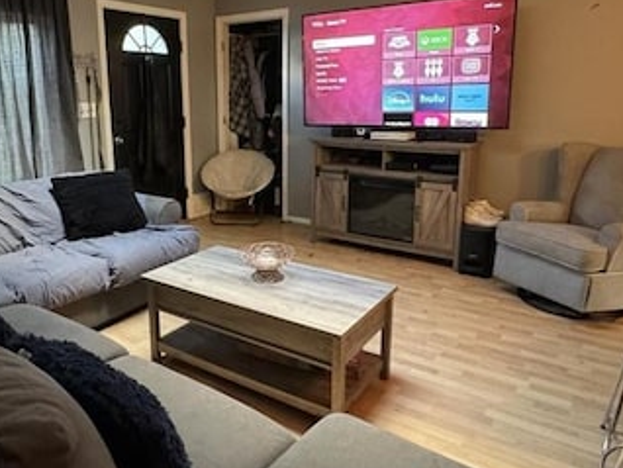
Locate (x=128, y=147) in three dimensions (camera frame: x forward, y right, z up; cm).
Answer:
(435, -169, 80)

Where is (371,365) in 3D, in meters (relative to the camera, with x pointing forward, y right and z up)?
(2.39, 0.25, -0.58)

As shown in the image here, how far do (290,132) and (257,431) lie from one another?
3925 mm

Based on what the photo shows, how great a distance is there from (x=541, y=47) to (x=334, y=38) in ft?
5.02

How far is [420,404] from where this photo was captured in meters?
2.24

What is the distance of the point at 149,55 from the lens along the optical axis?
4377mm

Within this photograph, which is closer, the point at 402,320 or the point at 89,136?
the point at 402,320

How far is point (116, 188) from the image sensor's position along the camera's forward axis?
314 cm

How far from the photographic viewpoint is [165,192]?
483cm

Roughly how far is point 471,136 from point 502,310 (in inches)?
55.7

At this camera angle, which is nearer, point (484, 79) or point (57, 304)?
point (57, 304)

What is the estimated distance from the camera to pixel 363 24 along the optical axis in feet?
12.9

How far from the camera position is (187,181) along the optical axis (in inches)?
198

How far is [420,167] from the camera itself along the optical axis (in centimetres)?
408

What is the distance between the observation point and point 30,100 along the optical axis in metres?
3.32

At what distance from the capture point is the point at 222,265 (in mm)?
2427

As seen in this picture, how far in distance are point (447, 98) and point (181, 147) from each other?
101 inches

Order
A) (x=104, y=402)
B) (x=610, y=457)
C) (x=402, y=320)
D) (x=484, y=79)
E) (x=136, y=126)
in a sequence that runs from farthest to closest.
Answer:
(x=136, y=126)
(x=484, y=79)
(x=402, y=320)
(x=610, y=457)
(x=104, y=402)

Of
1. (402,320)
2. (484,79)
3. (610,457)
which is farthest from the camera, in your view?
(484,79)

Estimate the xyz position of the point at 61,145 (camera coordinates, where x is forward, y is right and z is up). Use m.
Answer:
(3.60, -1.93, 0.68)

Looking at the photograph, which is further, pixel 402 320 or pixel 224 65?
pixel 224 65

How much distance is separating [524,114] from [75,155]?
343 centimetres

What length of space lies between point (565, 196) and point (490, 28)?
1.26 metres
